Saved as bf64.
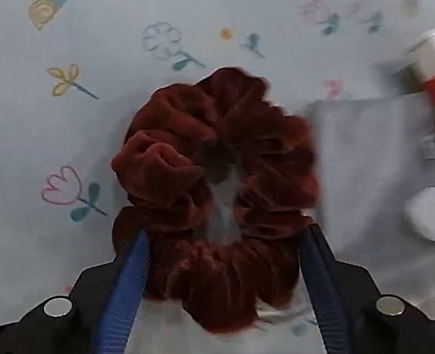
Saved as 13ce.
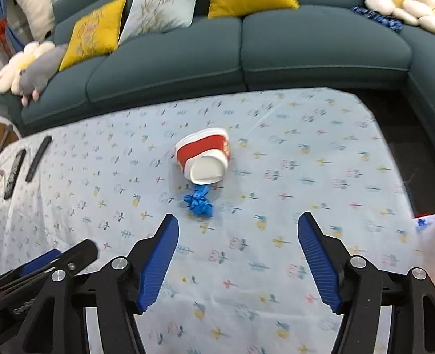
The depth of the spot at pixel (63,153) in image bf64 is 12.8 centimeters.
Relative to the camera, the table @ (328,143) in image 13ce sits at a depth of 32.0 centimeters.
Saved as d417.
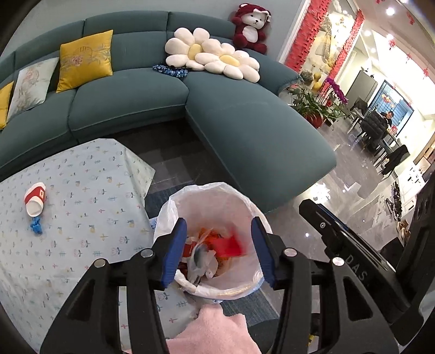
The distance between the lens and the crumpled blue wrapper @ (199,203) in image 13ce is 29.4 centimeters.
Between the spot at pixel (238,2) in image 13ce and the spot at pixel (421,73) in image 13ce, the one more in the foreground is the spot at pixel (421,73) in image 13ce.
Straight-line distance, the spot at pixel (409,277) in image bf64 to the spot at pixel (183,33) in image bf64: 13.7 centimeters.
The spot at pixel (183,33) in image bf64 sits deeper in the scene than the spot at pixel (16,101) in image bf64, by 2.2 centimeters.
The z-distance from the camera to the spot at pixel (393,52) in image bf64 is 18.1 centimeters.
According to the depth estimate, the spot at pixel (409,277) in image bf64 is 14.1 centimeters from the camera.
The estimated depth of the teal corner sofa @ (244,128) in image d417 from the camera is 69.6 centimeters.
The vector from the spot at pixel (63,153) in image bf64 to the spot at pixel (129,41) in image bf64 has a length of 5.0 centimeters.
